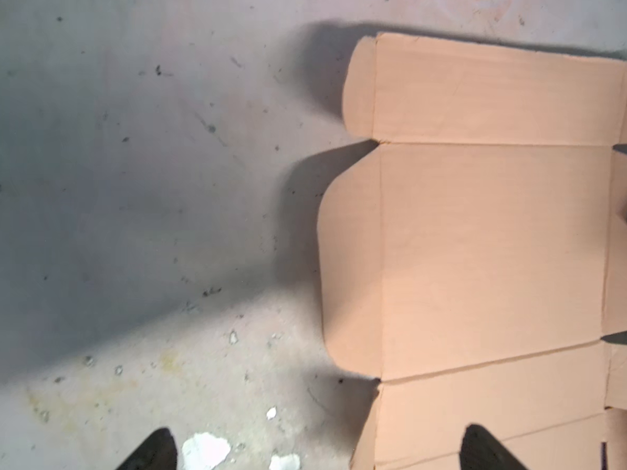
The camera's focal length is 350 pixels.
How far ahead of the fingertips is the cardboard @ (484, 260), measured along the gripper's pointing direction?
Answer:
0.087 metres
